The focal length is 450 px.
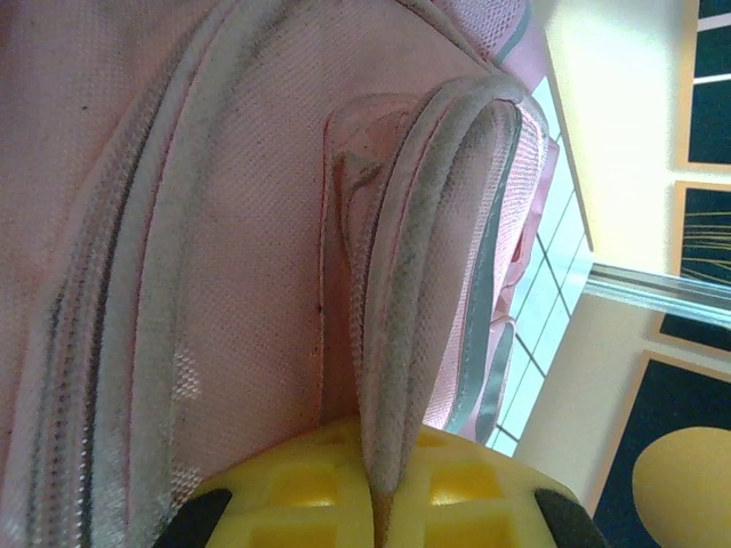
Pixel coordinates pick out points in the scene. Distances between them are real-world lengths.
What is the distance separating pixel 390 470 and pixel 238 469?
0.02 m

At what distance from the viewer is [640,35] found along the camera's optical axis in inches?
14.86

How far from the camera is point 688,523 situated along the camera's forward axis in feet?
1.84

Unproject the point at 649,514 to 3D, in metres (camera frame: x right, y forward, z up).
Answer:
(0.372, 0.582, -0.309)

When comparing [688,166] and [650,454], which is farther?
[650,454]

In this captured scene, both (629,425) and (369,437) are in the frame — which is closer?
(369,437)

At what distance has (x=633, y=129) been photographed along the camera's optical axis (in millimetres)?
464

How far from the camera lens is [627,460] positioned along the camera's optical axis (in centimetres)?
61.8

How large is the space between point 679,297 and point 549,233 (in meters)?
0.29

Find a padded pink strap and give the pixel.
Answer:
(428, 263)

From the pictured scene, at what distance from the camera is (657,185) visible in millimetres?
519

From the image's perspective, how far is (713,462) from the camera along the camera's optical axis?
57.8 centimetres

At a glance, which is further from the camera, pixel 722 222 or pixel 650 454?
pixel 650 454

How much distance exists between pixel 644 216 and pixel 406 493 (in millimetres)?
634

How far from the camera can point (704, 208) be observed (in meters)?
0.52

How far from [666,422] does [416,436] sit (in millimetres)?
708

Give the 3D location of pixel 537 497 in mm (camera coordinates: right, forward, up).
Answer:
(24, 62, -31)

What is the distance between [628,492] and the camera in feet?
1.97
